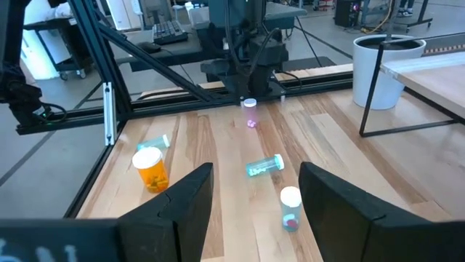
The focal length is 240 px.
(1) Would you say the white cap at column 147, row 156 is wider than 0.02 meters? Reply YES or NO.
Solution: YES.
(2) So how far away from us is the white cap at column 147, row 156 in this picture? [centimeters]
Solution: 37.6
